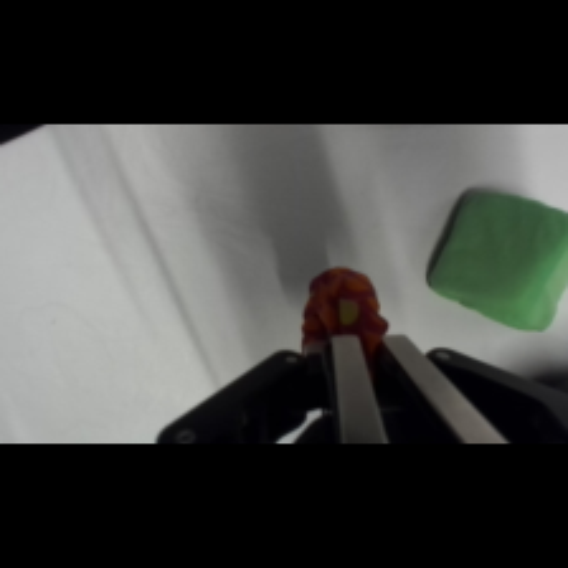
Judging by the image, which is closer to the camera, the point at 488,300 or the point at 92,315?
the point at 488,300

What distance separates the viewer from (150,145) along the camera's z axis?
0.22m

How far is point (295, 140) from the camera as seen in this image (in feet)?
0.71

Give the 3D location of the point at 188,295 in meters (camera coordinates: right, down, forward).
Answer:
(-0.077, 0.006, 0.245)

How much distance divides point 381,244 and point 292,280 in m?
0.07

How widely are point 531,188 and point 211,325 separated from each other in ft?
0.86

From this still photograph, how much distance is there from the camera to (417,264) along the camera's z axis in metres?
0.24

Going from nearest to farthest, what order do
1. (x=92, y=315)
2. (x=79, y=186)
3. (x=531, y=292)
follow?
(x=531, y=292), (x=79, y=186), (x=92, y=315)

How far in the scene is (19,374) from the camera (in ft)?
0.87

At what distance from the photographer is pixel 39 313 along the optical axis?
25.0 centimetres

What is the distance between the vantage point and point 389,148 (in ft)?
0.71

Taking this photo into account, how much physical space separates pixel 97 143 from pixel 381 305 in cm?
24.2

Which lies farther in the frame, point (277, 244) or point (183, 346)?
point (183, 346)

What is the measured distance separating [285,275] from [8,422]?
0.931 feet

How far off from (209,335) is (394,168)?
0.631 feet

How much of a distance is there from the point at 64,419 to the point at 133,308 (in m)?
0.13

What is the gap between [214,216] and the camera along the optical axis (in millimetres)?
230

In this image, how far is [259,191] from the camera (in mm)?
225

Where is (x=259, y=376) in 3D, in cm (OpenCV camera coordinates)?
(-0.8, 2.9, 10.0)

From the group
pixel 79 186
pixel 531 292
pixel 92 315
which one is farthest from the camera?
pixel 92 315

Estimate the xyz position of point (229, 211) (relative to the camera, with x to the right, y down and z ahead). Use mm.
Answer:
(-41, -57, 229)

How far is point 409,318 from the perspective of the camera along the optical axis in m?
0.25
